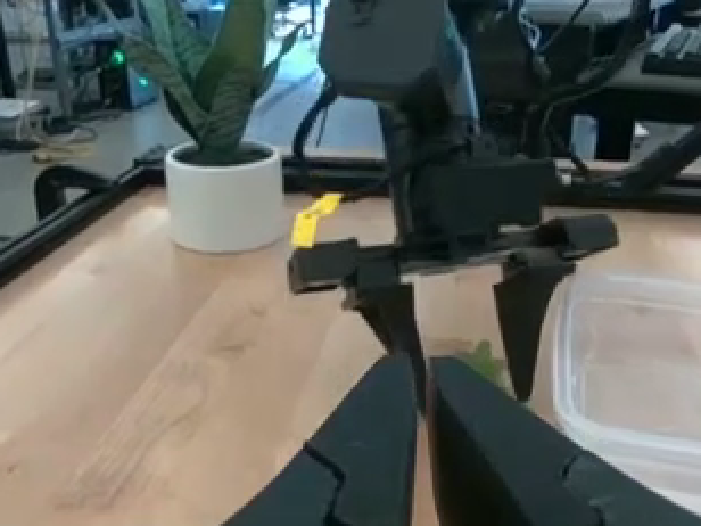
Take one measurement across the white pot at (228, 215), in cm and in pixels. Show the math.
Actual size ≈ 9.0 cm
Edges: (170, 199), (282, 195)
Apparent size = sqrt((282 - 170)^2 + (199 - 195)^2) = 112 px
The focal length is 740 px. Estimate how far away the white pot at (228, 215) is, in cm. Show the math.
Depth = focal length * actual size / apparent size = 740 * 9.0 / 112 = 59.5 cm
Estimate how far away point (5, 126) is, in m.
3.724
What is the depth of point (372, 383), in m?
0.095
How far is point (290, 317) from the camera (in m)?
0.498
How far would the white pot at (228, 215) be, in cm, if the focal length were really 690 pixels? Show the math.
Depth = focal length * actual size / apparent size = 690 * 9.0 / 112 = 55.4 cm
